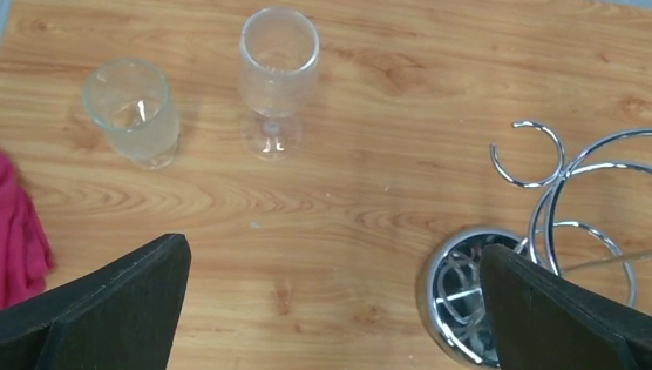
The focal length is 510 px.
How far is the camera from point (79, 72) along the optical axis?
1.775 feet

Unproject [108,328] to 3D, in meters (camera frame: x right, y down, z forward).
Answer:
(-0.043, 0.028, 0.099)

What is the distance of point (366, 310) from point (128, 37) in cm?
39.1

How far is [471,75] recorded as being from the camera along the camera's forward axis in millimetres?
605

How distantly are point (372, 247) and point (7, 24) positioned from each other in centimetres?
45.8

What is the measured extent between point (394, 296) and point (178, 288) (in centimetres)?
39.8

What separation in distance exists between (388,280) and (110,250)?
27.7cm

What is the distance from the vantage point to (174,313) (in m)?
0.14

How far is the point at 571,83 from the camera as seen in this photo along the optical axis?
2.038 ft

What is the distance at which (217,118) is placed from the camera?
1.795 feet

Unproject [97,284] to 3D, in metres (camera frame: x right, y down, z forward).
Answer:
(-0.047, 0.020, 0.104)

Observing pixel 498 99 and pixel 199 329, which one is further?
pixel 498 99

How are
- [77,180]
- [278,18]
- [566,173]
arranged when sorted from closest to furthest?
1. [566,173]
2. [278,18]
3. [77,180]

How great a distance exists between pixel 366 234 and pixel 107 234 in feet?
0.85

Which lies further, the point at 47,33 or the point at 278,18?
the point at 47,33

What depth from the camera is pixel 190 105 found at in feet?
1.80

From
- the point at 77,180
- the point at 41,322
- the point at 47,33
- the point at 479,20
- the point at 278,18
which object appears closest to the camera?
the point at 41,322

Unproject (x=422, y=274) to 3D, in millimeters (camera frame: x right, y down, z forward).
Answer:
(100, 92, 522)

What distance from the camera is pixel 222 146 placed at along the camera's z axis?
1.766ft

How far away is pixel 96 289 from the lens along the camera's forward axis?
101mm

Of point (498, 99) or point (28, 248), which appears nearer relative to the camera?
point (28, 248)

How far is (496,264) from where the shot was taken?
13.4 cm

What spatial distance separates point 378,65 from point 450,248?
0.23m
